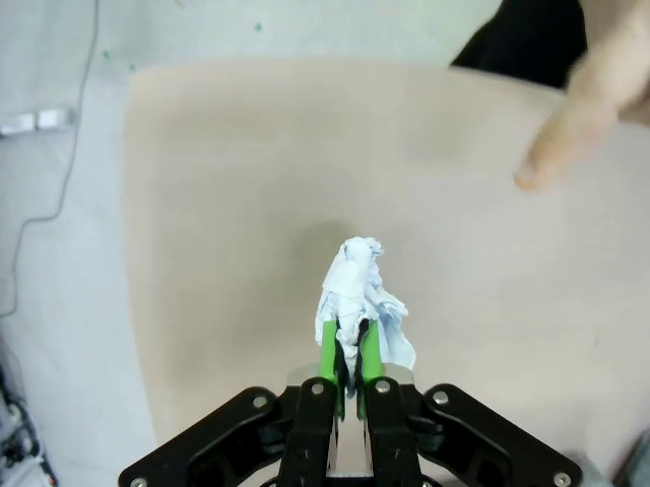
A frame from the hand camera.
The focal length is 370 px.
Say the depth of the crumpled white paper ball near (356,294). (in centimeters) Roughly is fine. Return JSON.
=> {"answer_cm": 14}
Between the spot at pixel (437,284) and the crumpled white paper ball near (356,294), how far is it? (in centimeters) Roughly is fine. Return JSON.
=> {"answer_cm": 8}
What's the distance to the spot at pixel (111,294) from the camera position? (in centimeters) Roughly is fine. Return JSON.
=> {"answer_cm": 110}
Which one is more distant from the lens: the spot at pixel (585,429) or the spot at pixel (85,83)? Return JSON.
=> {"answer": "spot at pixel (85,83)"}
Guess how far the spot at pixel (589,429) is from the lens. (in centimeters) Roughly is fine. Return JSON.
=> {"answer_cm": 23}
